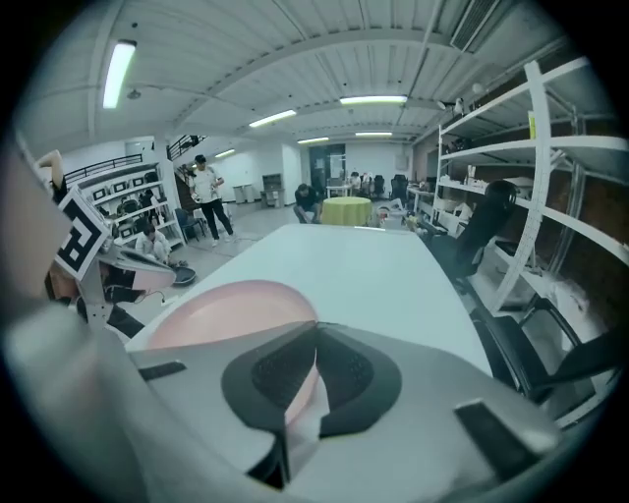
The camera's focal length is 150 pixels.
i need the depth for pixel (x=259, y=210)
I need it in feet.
17.6 feet

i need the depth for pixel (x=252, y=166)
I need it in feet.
17.2 feet

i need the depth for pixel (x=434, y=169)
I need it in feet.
8.4 feet

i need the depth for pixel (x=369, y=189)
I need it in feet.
17.3 feet

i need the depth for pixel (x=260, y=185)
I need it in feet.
18.1 feet

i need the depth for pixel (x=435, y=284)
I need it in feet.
0.9 feet

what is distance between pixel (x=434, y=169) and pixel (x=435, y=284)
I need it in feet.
12.5 feet

